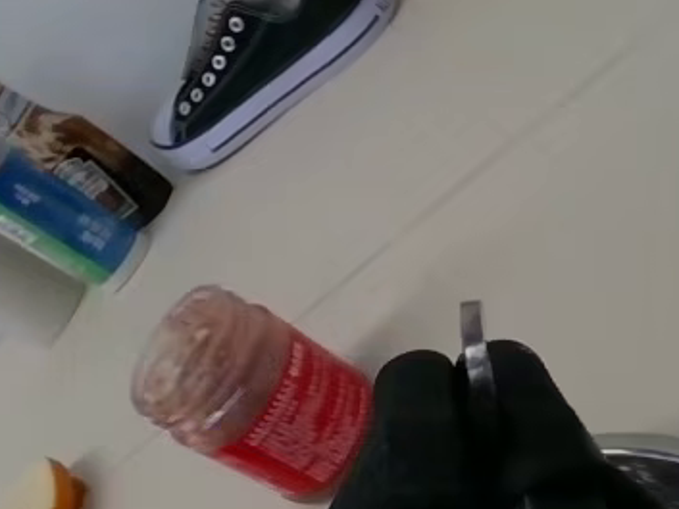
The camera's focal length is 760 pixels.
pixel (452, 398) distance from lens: 81 millimeters.
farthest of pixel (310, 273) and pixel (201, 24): Pixel (201, 24).
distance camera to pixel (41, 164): 647 millimeters.
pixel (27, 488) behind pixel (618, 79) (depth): 157 millimeters.
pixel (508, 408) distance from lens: 76 millimeters.
